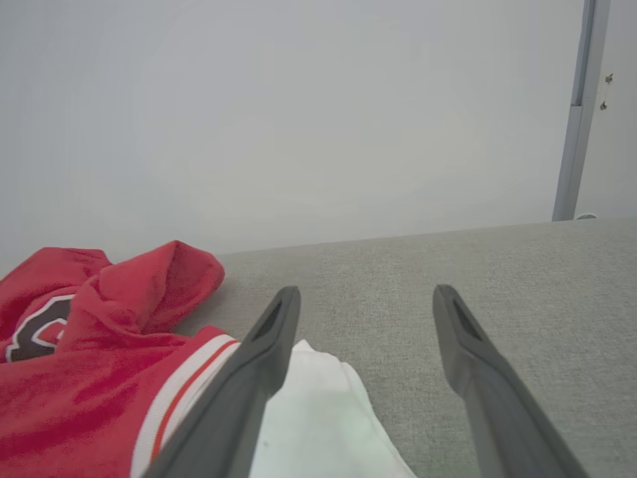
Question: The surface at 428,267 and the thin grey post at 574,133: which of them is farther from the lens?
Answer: the thin grey post at 574,133

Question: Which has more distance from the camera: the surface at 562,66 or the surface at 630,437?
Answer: the surface at 562,66

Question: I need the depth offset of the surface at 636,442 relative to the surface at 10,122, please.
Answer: -38.4 cm

